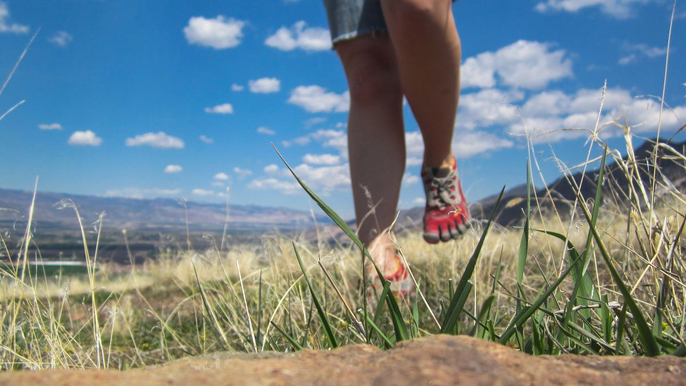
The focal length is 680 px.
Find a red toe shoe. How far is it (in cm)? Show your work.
Pixel: (443, 204)
Edge pixels: (442, 167), (445, 240)
Size in pixels = √((445 − 442)² + (240 − 167)²) = 73 px
Real size ≈ 14.1 cm
Depth = focal length × real size / size in pixels = 680 × 14.1 / 73 = 131.3 cm
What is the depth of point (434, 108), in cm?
119.2
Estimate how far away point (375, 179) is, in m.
1.256
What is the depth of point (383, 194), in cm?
126.1
